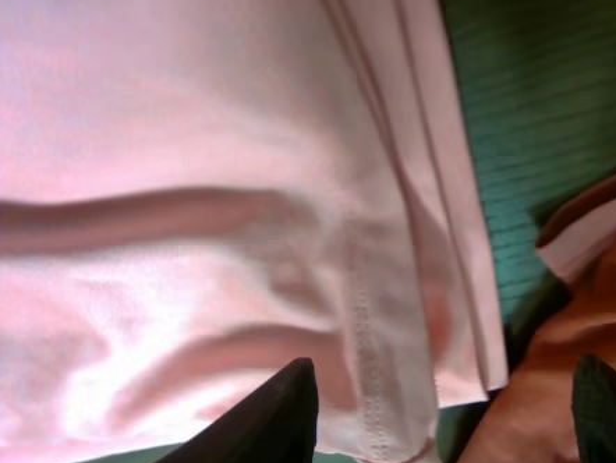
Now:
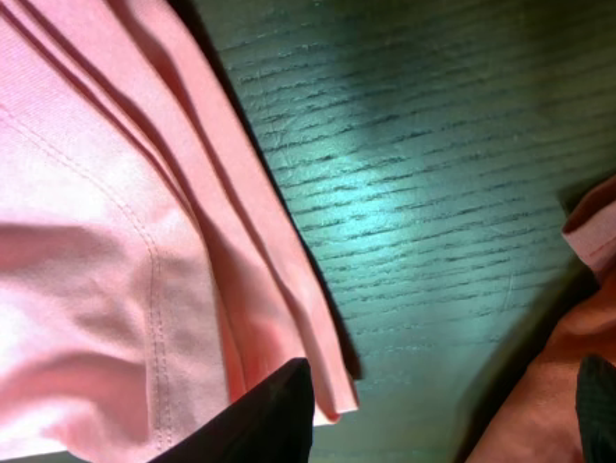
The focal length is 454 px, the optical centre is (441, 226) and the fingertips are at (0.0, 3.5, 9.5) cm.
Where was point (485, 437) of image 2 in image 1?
[471, 444]
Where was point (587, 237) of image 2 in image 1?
[558, 251]
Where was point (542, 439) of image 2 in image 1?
[524, 446]
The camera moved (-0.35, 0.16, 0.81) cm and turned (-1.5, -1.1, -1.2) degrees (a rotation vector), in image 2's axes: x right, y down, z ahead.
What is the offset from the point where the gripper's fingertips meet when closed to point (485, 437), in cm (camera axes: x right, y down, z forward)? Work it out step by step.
In image 1: (471, 444)
Lens distortion: small, but the point shifts too little to triangulate reliably
Estimated depth ≈ 16.7 cm
Right of the camera = (x − centre x) × depth ÷ focal length = (485 − 441) × 16.7 ÷ 454 = 1.6 cm
Down from the camera = (y − centre y) × depth ÷ focal length = (437 − 226) × 16.7 ÷ 454 = 7.8 cm
Offset = (right, down, depth) − fingertips = (1.6, 7.8, 16.7) − (0.0, 3.5, 9.5) = (1.6, 4.3, 7.2) cm
Between the fingers? no
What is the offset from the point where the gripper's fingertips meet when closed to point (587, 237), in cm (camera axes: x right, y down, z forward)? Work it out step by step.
In image 1: (558, 251)
Lens distortion: small
Corrected for the turn = (558, 251) rotated by (1.5, 1.1, 1.2) degrees = (567, 242)
Disparity in x = 567 − 587 = -20 px
Pixels from centre = 567 − 441 = 126 px
Depth = (focal length × move right − pixels from centre × move ahead) ÷ disparity = (454 × (-0.35) − 126 × 0.81) ÷ (-20) = (-158.9 − 102.06) ÷ (-20) = -260.96 ÷ (-20) = 13.0 cm
Right of the camera = (x − centre x) × depth ÷ focal length = (587 − 441) × 13.0 ÷ 454 = 4.2 cm
Down from the camera = (y − centre y) × depth ÷ focal length = (237 − 226) × 13.0 ÷ 454 = 0.3 cm
Offset = (right, down, depth) − fingertips = (4.2, 0.3, 13.0) − (0.0, 3.5, 9.5) = (4.2, -3.2, 3.5) cm
Between the fingers? no
